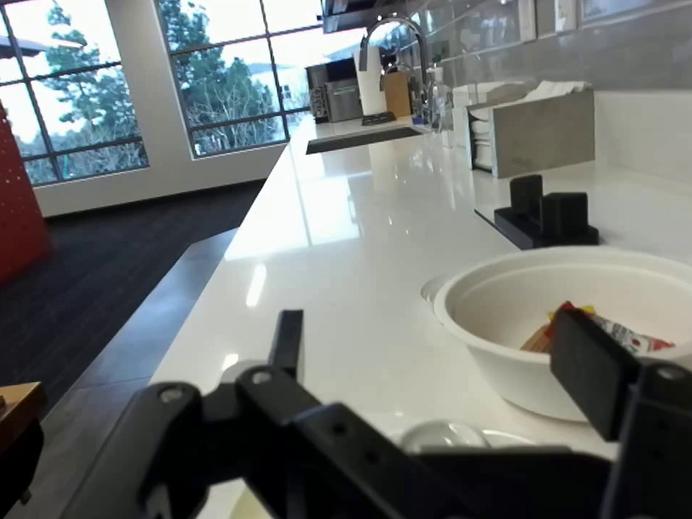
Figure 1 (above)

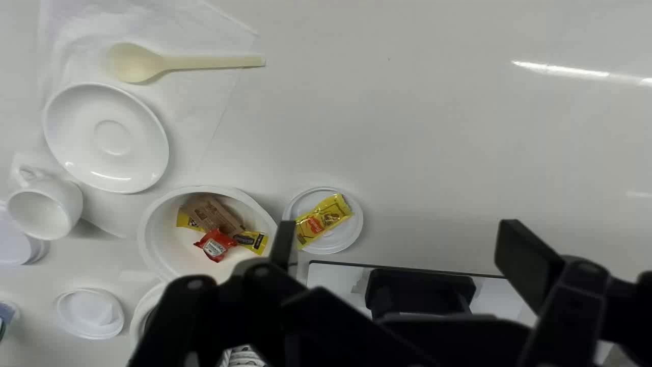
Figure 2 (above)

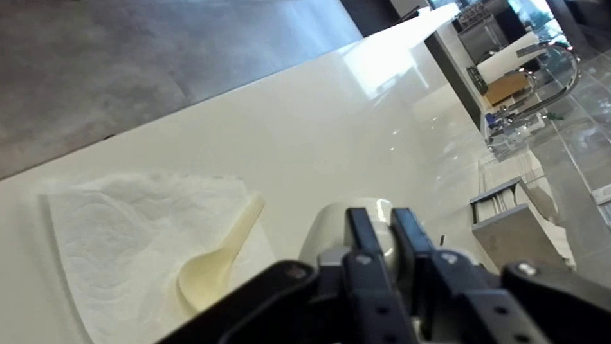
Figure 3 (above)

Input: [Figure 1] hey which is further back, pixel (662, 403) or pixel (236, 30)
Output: pixel (236, 30)
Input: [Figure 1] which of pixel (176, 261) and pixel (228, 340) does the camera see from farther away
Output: pixel (176, 261)
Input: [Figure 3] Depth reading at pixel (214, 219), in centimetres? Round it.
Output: approximately 33 centimeters
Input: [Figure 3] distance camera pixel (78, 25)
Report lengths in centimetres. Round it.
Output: approximately 138 centimeters
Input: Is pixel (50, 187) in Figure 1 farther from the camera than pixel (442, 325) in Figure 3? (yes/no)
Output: yes
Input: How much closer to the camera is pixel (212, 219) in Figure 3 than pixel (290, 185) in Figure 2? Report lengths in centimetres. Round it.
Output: 10 centimeters
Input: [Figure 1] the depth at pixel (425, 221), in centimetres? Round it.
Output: approximately 66 centimeters
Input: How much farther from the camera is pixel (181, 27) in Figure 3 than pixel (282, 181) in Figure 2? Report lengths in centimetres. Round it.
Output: 139 centimeters
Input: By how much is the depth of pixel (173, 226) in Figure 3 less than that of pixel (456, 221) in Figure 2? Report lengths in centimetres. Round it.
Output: 18 centimeters
